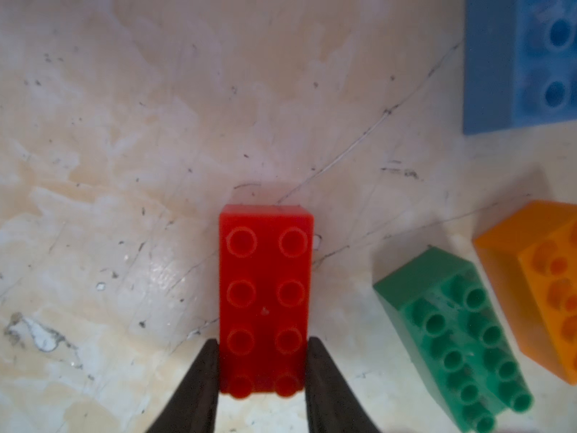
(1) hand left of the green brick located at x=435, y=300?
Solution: Yes
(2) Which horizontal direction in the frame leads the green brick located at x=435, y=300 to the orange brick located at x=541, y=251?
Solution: Right
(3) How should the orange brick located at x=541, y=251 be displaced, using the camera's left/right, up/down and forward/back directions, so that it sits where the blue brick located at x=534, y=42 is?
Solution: Left: 18 mm; up: 63 mm; back: 13 mm
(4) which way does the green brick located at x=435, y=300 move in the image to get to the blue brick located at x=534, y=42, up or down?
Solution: Up
